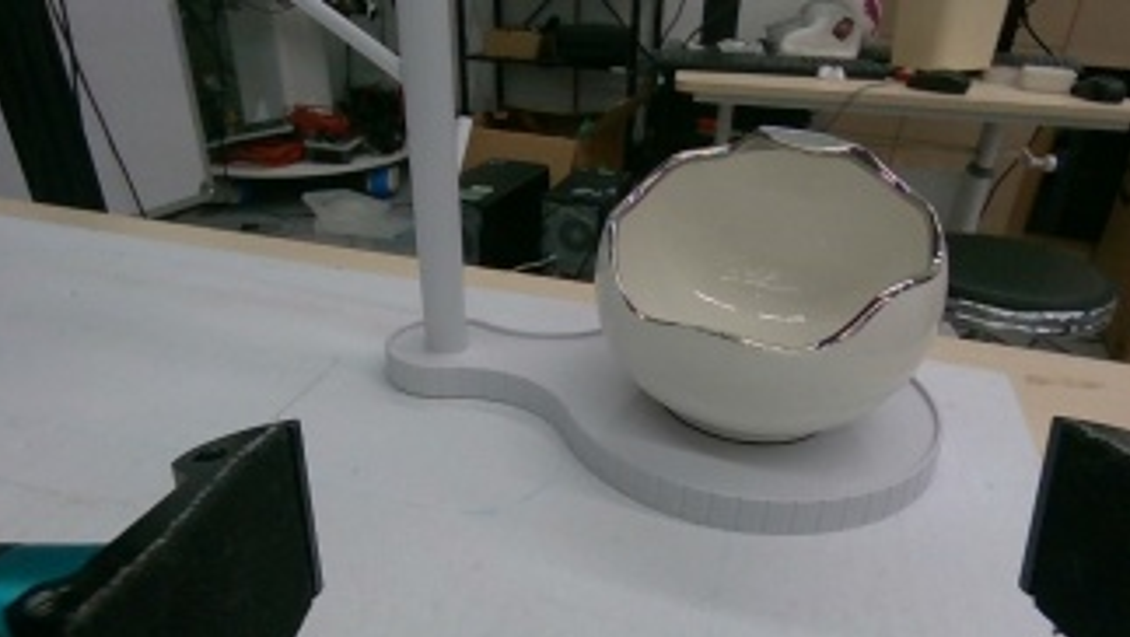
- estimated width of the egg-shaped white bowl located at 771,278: 12.6 centimetres
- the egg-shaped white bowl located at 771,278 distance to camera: 32.8 centimetres
